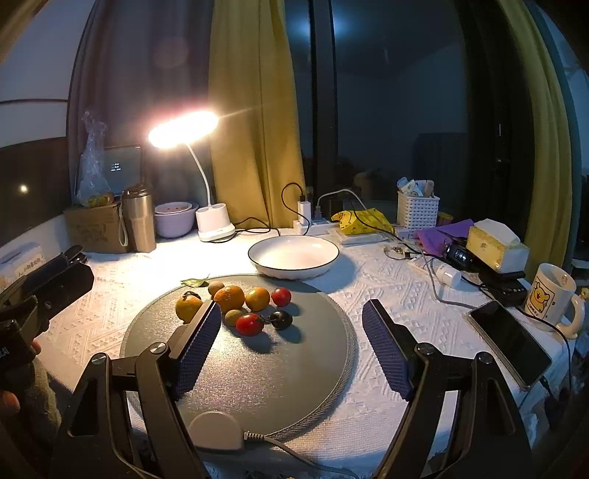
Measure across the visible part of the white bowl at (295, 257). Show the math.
Physical size ≈ 17.1 cm
Opposite edges: (249, 257), (337, 257)
Apparent size = 337 - 249 = 88 px
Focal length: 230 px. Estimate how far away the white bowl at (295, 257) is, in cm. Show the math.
Distance = focal length × physical size / apparent size = 230 × 17.1 / 88 = 44.7 cm
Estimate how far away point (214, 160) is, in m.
0.585
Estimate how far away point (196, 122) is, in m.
0.417
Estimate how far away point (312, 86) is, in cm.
56.3
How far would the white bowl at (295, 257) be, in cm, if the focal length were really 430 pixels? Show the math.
Distance = focal length × physical size / apparent size = 430 × 17.1 / 88 = 83.6 cm
